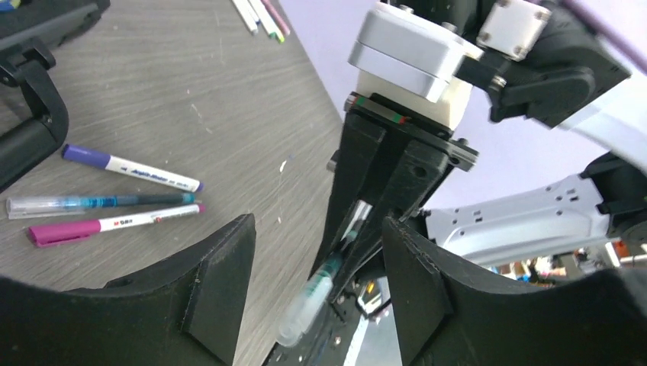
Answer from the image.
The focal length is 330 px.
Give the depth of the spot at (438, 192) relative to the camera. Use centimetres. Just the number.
75.9
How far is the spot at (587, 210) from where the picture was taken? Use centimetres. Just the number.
35.5
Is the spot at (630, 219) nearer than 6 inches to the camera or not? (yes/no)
no
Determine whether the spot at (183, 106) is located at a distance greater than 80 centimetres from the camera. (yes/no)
no
